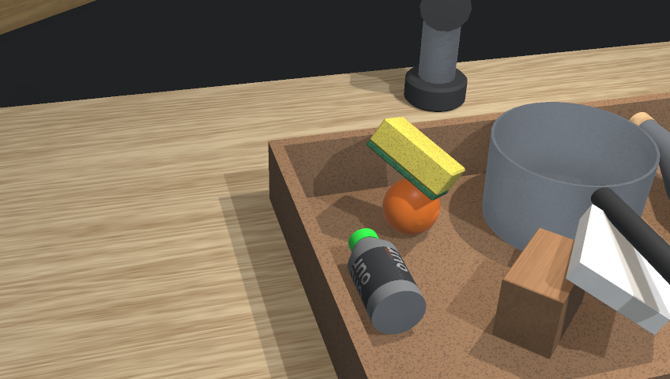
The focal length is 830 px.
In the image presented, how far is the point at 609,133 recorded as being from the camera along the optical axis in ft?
3.00

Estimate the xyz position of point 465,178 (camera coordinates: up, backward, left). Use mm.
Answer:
(13, -964, -152)

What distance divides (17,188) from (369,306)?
0.45 metres

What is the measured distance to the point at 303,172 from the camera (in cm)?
90.1

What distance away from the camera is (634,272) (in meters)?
0.70

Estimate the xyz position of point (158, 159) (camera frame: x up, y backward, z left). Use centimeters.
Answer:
(3.6, -98.5, 21.0)

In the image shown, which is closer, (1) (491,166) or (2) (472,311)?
(2) (472,311)

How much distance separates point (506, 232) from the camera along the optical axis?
0.86 m

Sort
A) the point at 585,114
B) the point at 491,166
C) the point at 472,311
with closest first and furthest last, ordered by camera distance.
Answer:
the point at 472,311, the point at 491,166, the point at 585,114

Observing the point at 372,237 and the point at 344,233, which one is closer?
the point at 372,237

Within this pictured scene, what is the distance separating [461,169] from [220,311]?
0.28 m

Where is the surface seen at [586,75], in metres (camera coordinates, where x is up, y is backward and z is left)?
(0.166, -1.203, -0.366)

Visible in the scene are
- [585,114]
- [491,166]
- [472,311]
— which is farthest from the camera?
[585,114]

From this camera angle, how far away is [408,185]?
33.19 inches

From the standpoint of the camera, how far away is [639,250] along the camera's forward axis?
27.47 inches

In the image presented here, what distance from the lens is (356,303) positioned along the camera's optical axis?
0.78 metres

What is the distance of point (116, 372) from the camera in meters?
0.70

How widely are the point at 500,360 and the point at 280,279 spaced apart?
0.23 meters

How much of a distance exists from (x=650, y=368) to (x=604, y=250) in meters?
0.12

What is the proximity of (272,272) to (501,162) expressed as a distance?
25.5cm

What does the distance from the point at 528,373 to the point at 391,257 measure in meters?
0.16

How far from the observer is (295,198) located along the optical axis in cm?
79.5
